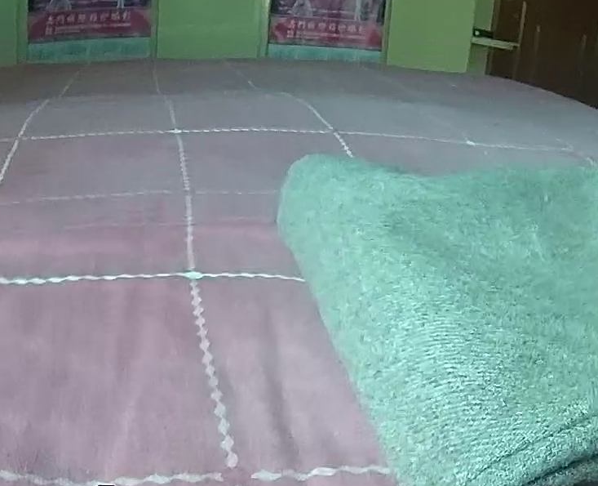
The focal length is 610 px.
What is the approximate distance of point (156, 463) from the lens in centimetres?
18.2

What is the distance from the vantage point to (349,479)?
183mm

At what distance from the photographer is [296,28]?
86.13 inches

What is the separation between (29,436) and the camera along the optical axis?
0.614 ft

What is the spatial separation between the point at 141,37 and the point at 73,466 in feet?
7.154

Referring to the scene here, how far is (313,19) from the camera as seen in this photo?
2179 mm

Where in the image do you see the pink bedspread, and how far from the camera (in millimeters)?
(15,340), 241 millimeters

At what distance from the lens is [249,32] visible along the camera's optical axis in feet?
7.136

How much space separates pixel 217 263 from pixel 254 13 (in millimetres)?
2017

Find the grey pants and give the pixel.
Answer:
(560, 315)

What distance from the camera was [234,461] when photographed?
0.188m

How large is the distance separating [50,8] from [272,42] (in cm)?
82.4

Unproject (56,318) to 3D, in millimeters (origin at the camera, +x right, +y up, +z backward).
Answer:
(-108, -31, -259)

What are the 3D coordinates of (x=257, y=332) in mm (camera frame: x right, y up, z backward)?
(-18, -38, -263)

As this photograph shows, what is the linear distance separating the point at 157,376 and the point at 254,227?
16.3 cm

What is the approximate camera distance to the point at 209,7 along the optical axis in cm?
212.1
